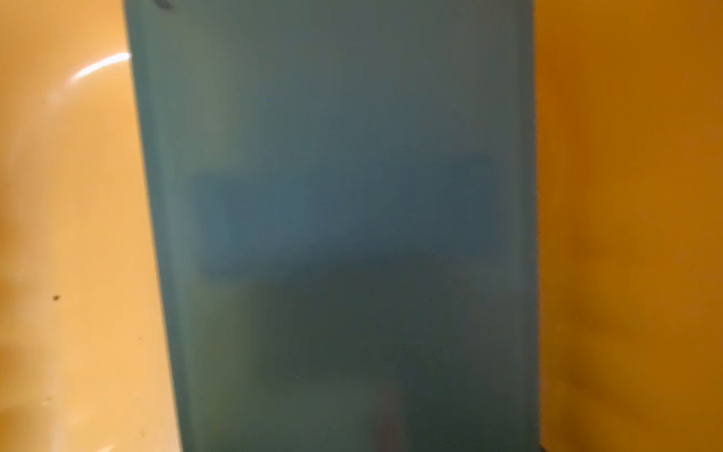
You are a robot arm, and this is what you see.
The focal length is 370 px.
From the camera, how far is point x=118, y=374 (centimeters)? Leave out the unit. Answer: 10.0
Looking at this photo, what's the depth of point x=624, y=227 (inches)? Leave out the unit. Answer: 3.1
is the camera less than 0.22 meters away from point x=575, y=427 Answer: Yes.
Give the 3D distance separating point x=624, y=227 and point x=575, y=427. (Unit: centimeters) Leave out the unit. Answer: 5.1
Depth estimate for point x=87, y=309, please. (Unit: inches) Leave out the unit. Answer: 3.9
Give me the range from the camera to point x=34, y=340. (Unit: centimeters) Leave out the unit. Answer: 9.6
